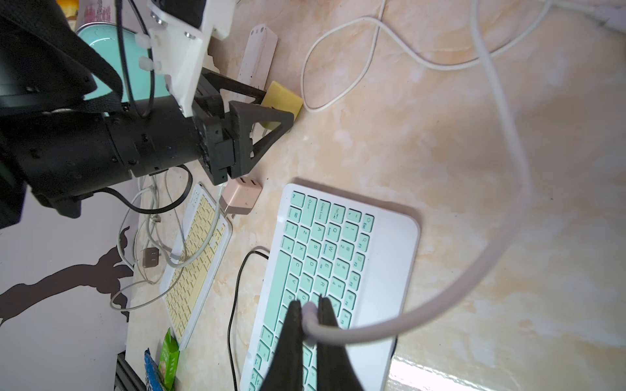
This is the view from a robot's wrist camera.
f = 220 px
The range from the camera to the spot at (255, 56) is 32 centimeters.
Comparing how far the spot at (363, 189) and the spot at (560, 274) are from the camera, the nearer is the spot at (560, 274).
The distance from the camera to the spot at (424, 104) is 19 centimeters.
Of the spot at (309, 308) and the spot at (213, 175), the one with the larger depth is the spot at (213, 175).
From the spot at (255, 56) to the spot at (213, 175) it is 20 centimeters.
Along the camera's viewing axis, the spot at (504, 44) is 16 centimeters out.
